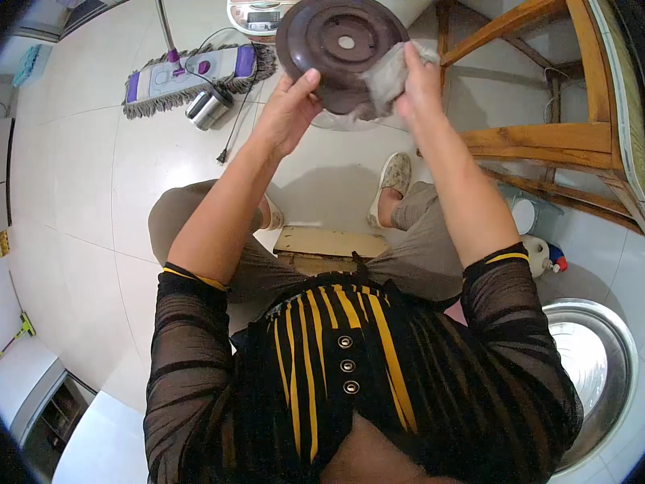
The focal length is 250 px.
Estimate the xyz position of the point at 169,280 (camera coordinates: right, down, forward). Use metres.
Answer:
(-0.188, 0.048, 0.260)

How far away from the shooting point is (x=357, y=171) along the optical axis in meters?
0.717

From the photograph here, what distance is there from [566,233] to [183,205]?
1.262 meters

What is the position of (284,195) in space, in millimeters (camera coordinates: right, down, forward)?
(-118, -143, 756)

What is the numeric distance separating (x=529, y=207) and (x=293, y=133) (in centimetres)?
83.6

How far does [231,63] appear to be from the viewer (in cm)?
56.4

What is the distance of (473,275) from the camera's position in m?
0.283

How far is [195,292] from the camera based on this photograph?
0.264 metres

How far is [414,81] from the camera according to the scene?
0.245 meters

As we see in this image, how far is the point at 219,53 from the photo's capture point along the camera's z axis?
54.8 cm

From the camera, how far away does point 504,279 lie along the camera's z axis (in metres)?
0.220

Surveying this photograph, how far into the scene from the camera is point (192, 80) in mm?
572

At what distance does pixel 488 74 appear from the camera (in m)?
0.576

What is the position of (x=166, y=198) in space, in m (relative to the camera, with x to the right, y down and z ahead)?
(-0.245, -0.066, 0.327)
